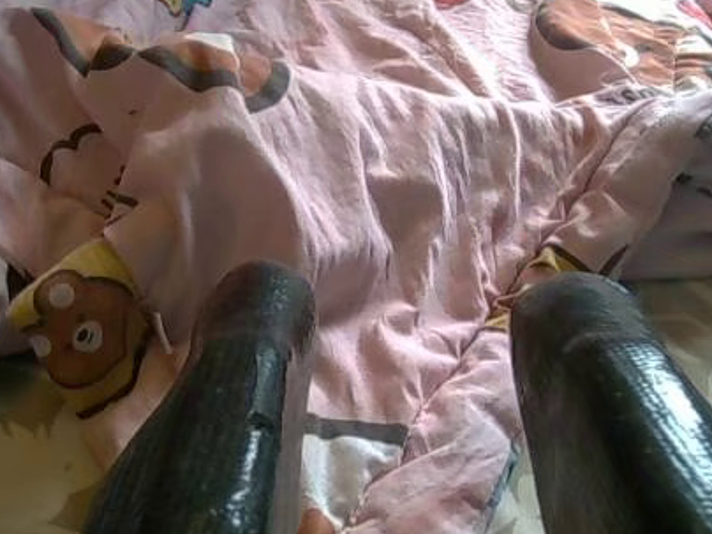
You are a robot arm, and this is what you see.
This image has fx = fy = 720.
**Report the depth value at the point at (73, 32).**
34.4 cm

**Report the depth value at the point at (485, 328).**
33.7 cm

**Report the depth value at the point at (689, 282).**
40.3 cm

**Report the depth value at the point at (341, 259).**
31.0 cm

**Report the depth value at the point at (207, 328).**
8.8 cm

**Report the depth value at the point at (25, 32).**
35.1 cm

**What distance is there between the point at (341, 259) and the point at (73, 32)?**
17.6 cm

